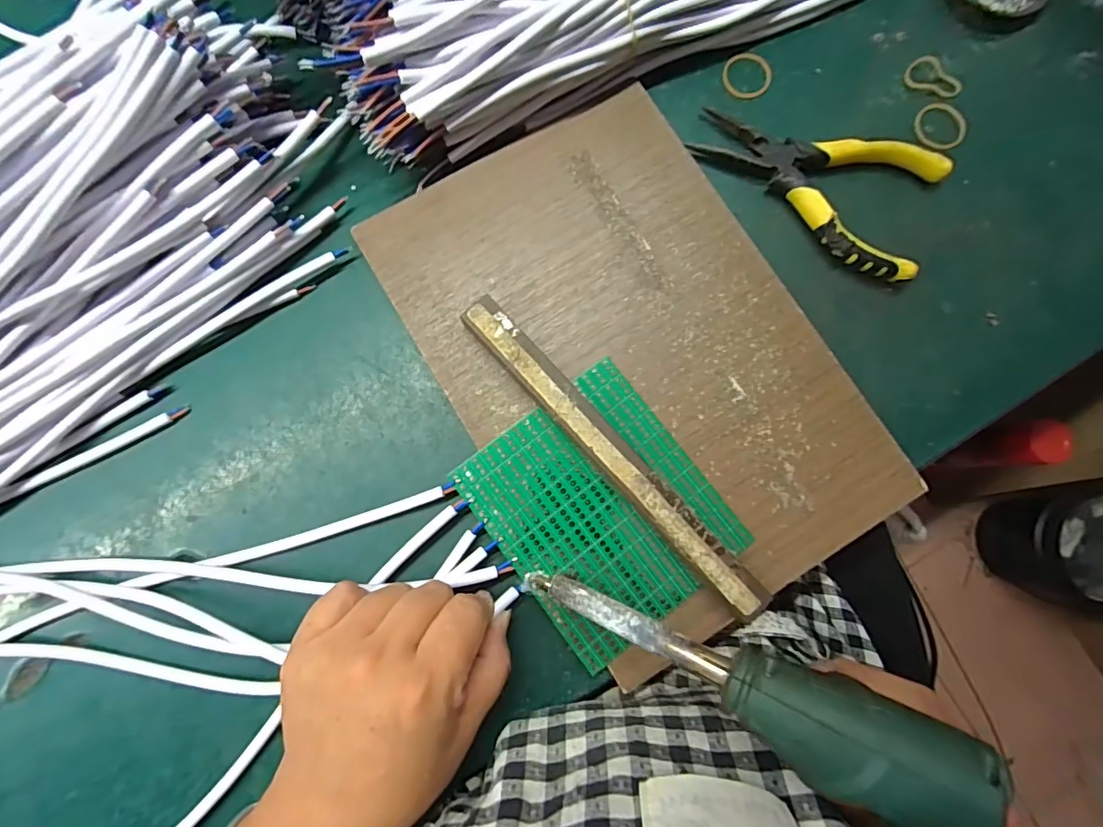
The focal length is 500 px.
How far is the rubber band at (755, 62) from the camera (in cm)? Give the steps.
Opposite edges: (721, 76), (773, 76)
True size ~ 3.4 cm
Apparent size = 773 - 721 = 52 px
Depth = focal length * true size / apparent size = 500 * 3.4 / 52 = 32.7 cm
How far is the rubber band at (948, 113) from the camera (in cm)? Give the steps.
Opposite edges: (912, 126), (968, 126)
True size ~ 3.5 cm
Apparent size = 968 - 912 = 56 px
Depth = focal length * true size / apparent size = 500 * 3.5 / 56 = 31.2 cm
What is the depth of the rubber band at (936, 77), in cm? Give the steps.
Opposite edges: (903, 72), (962, 88)
True size ~ 3.9 cm
Apparent size = sqrt((962 - 903)**2 + (88 - 72)**2) = 61 px
Depth = focal length * true size / apparent size = 500 * 3.9 / 61 = 32.0 cm
